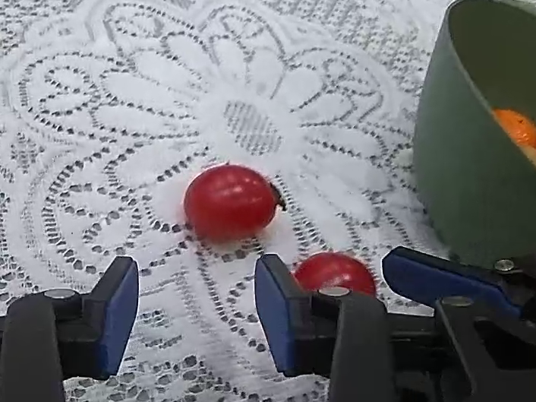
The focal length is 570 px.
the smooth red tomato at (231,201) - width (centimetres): 3.4
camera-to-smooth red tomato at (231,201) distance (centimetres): 21.3
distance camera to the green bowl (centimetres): 20.6
